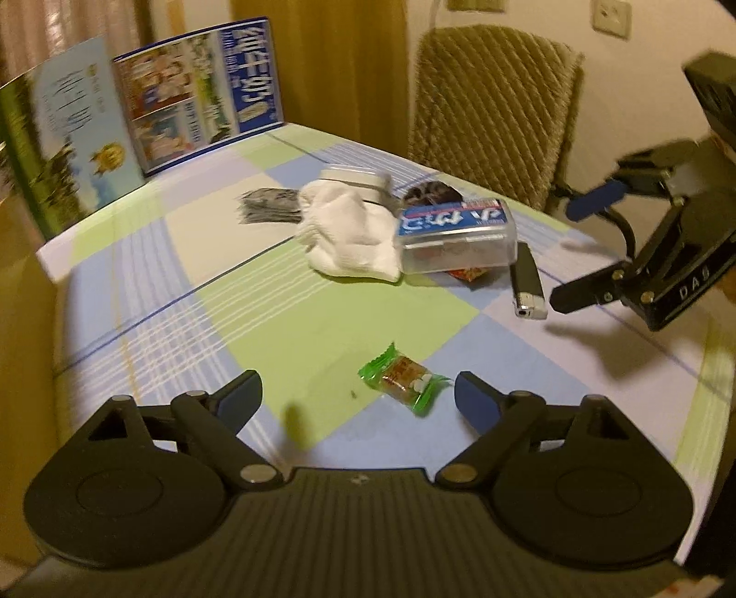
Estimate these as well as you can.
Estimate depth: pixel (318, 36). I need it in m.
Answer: That's 0.625 m.
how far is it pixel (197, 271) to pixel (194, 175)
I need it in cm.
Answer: I get 26.0 cm.
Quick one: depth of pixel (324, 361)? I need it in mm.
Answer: Its depth is about 209 mm.
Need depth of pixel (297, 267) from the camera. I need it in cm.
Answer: I'd estimate 28.0 cm.
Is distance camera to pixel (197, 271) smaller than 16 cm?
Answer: Nope.
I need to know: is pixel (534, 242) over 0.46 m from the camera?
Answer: Nope.
